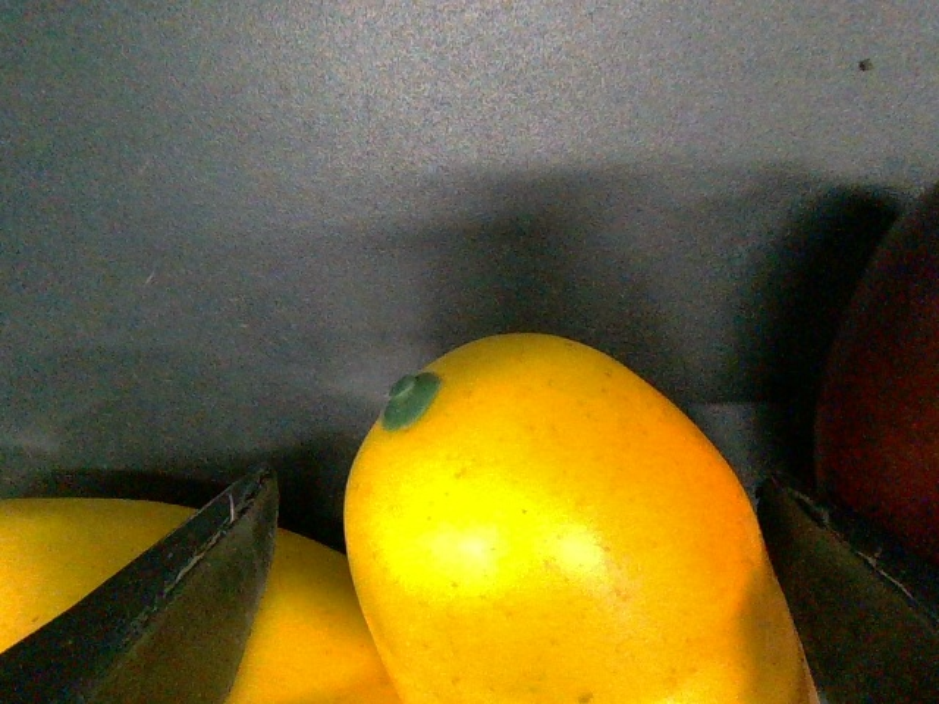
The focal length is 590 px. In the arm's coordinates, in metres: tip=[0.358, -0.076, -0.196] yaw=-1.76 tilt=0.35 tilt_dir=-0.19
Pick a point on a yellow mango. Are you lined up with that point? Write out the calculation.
Yellow mango: pixel (558, 544)
Spot straight below the gripper: (515, 490)
Offset right in the picture ≈ 0.003 m
Offset up in the picture ≈ 0.007 m (measured in the arm's xy plane; from this camera angle, the point appears below the landing spot)
Picture right, in the arm's axes = (cos(yaw), sin(yaw)) = (cos(-1.76), sin(-1.76)) = (-0.188, -0.982)
Picture up, in the arm's axes = (-sin(yaw), cos(yaw)) = (0.982, -0.188)
Move = offset right * picture right + offset up * picture up = 0.003 * (-0.188, -0.982) + 0.007 * (0.982, -0.188) = (0.006, -0.004) m
New position = tip + move = (0.358, -0.076) + (0.006, -0.004) = (0.364, -0.080) m
Distance to move = sqrt(0.006^2 + (-0.004)^2) = 0.007 m
Lined up (within 0.02 m)? 0.007 < 0.02, so yes
